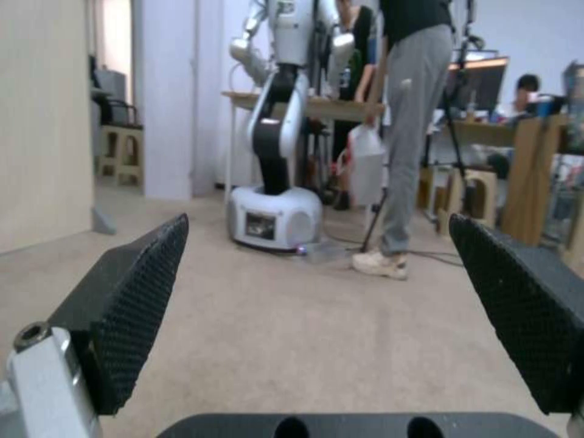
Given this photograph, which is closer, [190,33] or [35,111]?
[35,111]

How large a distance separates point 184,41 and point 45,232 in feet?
4.104

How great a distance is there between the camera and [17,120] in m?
1.093

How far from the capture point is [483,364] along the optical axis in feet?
2.811

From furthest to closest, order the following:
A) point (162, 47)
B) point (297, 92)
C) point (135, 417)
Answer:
point (162, 47) > point (297, 92) > point (135, 417)

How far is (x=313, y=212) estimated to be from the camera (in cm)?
152.4

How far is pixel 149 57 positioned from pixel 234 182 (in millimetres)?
952

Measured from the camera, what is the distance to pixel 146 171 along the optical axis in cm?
215.0

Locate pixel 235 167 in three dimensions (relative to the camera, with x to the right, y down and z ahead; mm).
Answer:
(-514, -339, 2581)

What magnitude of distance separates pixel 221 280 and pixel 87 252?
571 millimetres

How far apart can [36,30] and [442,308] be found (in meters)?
1.735

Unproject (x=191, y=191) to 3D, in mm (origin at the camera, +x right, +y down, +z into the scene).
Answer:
(-775, -160, 2231)

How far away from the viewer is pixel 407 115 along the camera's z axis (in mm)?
1207

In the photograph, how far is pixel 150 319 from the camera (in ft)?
0.291

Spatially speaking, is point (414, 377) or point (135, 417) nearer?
point (135, 417)

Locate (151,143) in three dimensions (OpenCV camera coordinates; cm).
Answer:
(-102.0, -40.7, 211.3)

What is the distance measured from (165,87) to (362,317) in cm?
178.8

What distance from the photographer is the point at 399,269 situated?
1.344 metres

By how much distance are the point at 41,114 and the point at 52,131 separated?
0.059m

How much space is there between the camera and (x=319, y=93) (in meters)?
1.999

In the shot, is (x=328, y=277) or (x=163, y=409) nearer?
(x=163, y=409)

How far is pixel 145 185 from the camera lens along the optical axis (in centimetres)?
217.3

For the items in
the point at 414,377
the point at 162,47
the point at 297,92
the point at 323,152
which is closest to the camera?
the point at 414,377
